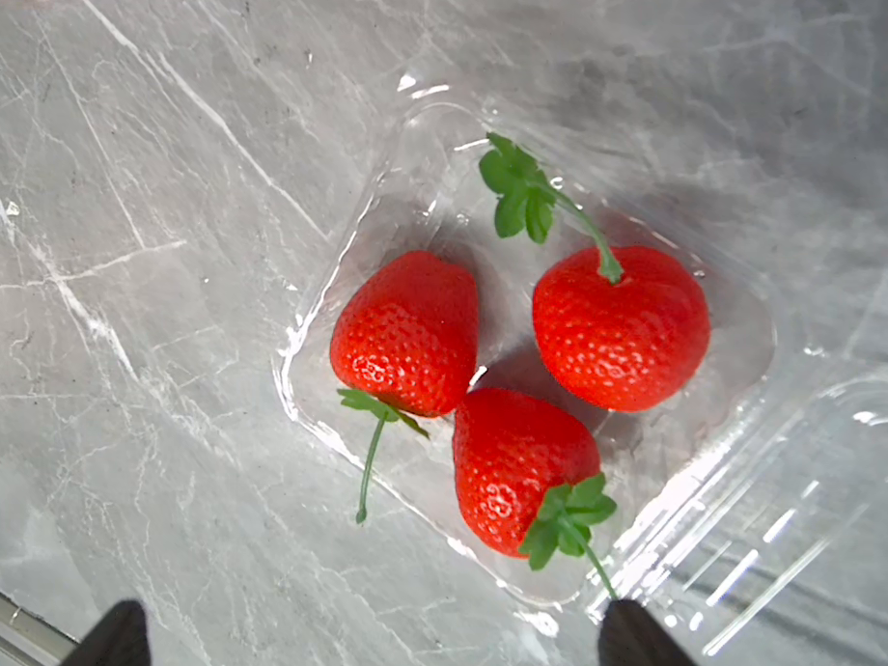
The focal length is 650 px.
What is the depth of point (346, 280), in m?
0.210
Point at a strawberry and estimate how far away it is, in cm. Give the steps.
Pixel: (404, 342)
Edges: (334, 333), (437, 416)
Apparent size = √((437 - 334)² + (416 - 333)²) = 132 px
Physical size ≈ 3.5 cm
Depth = focal length × physical size / apparent size = 650 × 3.5 / 132 = 17.2 cm
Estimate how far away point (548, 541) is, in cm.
16.7
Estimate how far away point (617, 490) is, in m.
0.186
